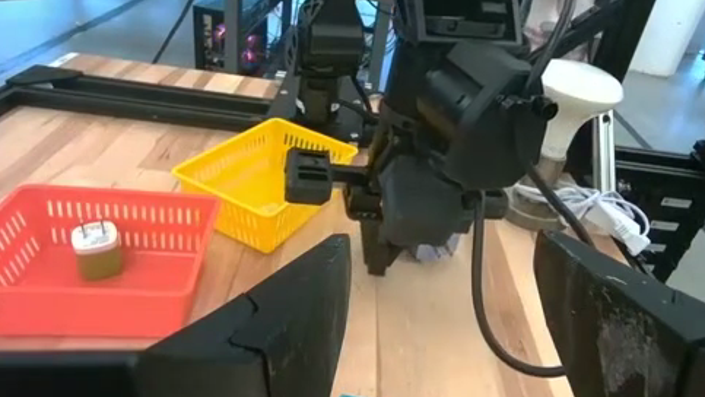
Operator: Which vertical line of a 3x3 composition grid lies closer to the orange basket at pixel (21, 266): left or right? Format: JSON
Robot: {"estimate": "left"}
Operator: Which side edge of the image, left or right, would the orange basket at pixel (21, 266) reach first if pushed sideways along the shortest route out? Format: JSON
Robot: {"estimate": "left"}
